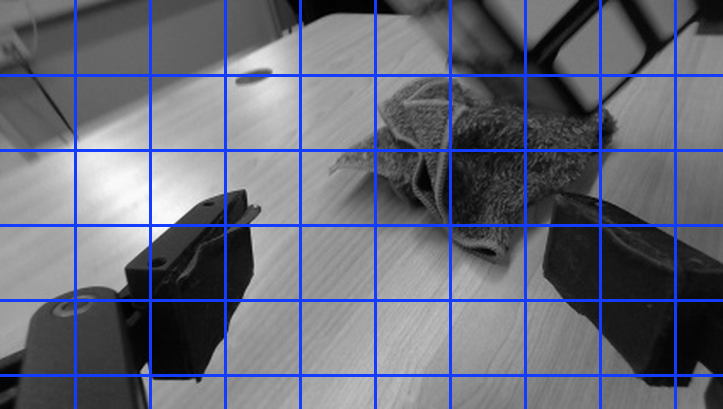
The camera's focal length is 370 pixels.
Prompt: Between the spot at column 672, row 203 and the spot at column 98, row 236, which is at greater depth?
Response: spot at column 98, row 236

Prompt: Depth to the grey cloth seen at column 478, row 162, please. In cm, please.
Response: 21

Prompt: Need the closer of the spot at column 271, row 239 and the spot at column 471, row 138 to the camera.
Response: spot at column 471, row 138

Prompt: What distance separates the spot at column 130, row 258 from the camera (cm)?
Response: 25

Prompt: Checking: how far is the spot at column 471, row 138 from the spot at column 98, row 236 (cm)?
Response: 27

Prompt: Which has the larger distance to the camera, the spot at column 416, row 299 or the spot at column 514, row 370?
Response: spot at column 416, row 299

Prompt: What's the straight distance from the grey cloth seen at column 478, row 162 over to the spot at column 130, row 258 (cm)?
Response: 23

